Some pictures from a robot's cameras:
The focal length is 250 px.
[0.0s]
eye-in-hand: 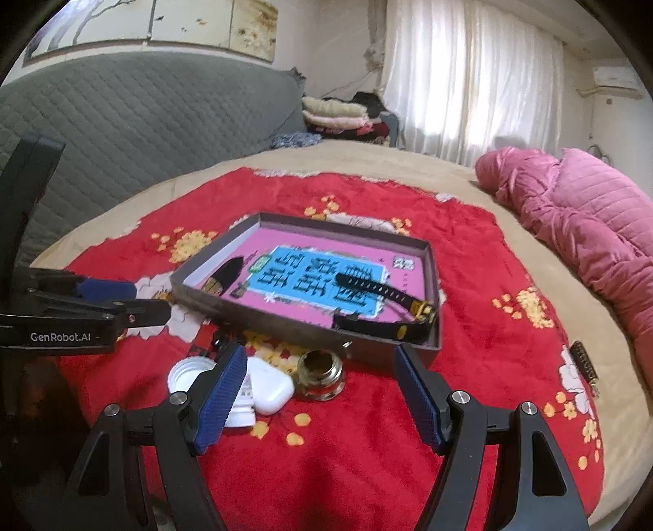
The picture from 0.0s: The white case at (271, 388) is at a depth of 19.1 cm.
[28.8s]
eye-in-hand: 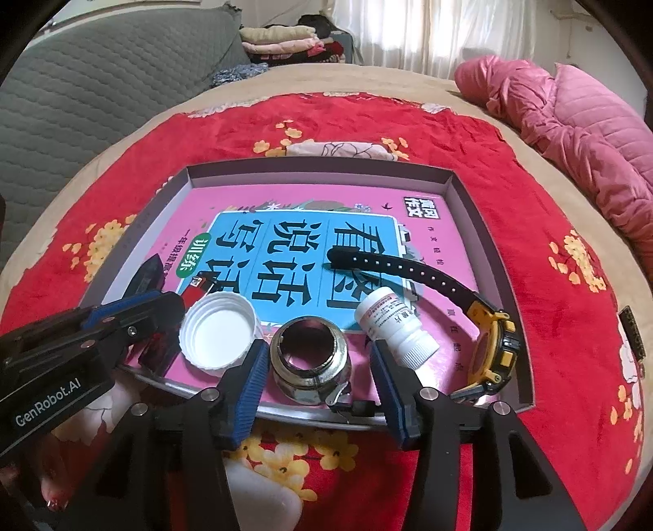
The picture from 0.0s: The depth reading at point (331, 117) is 166.3 cm.
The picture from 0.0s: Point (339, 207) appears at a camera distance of 51.9 cm.
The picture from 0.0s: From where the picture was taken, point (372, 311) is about 27.9 cm away.
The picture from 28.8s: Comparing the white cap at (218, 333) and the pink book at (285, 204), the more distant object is the pink book.
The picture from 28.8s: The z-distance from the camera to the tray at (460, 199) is 20.1 cm.
